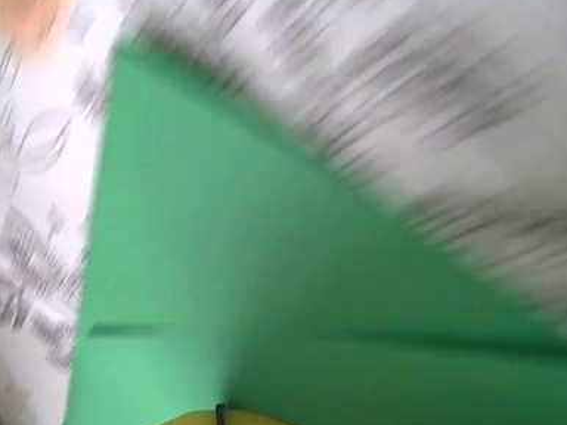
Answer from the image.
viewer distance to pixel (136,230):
0.094 meters
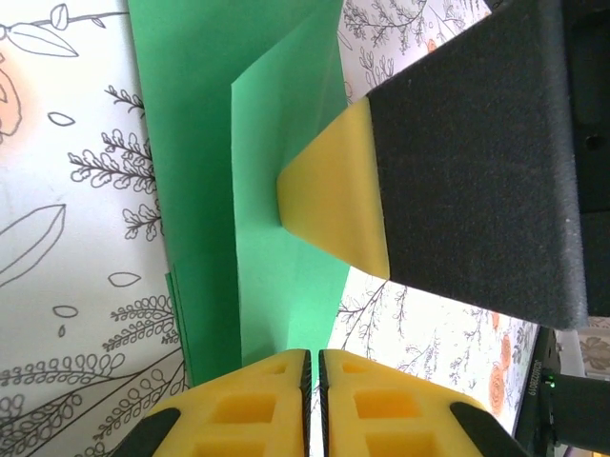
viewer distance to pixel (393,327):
0.173 meters
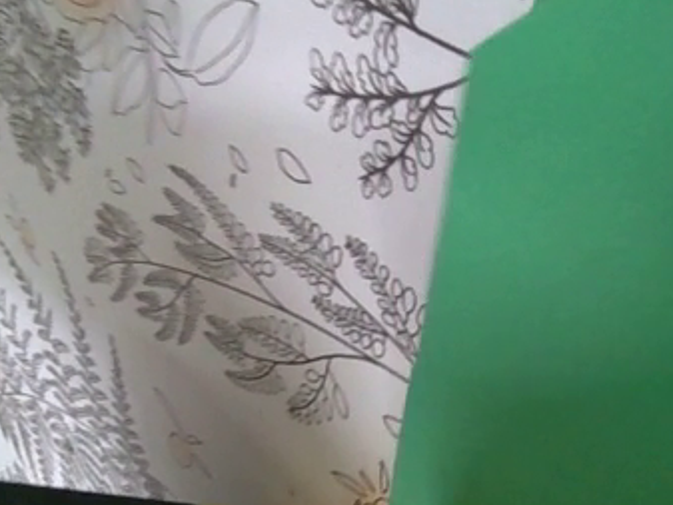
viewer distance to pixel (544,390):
0.070 meters
